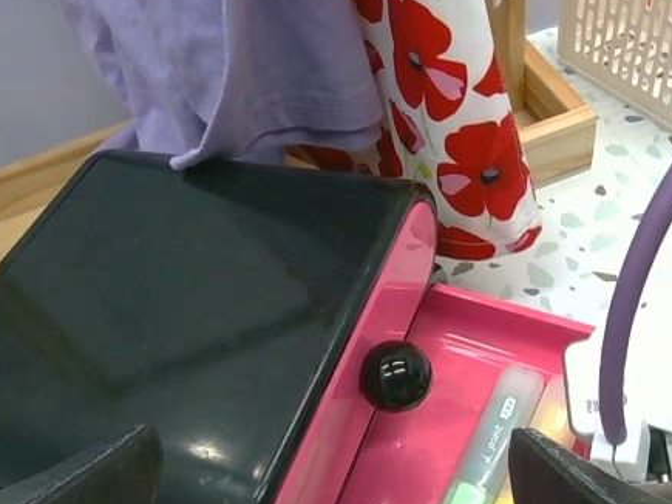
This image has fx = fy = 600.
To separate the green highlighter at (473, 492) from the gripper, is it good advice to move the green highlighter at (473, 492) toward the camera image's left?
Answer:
no
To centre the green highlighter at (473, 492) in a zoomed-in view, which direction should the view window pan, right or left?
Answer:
right
